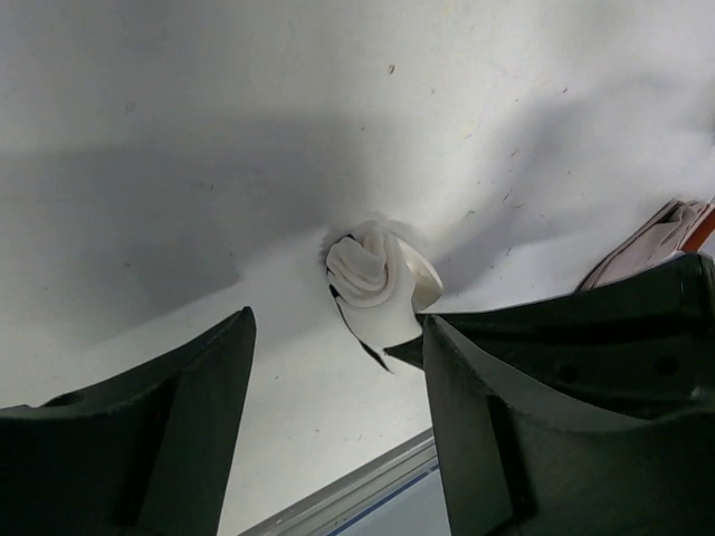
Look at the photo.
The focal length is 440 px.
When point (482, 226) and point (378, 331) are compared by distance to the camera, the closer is point (378, 331).
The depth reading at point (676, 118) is 34.2 centimetres.
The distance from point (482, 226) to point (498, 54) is 9.6 centimetres.
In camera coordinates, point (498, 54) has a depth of 18.4 centimetres.
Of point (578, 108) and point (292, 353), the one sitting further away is point (578, 108).
